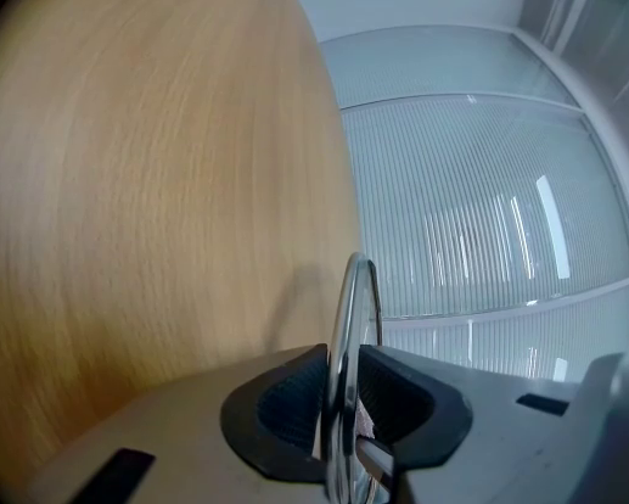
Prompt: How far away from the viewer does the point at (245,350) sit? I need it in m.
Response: 0.105

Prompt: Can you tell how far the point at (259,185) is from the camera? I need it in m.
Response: 0.135

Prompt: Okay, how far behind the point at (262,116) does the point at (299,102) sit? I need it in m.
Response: 0.080

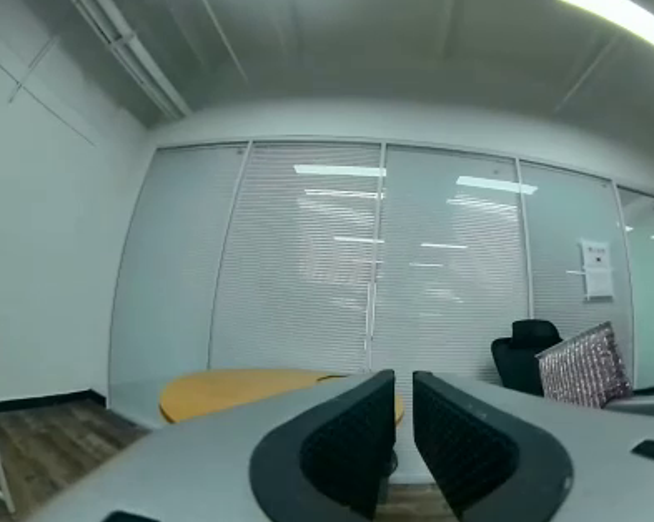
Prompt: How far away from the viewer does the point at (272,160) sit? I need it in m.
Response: 1.889

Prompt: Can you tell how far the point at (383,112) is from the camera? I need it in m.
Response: 1.794

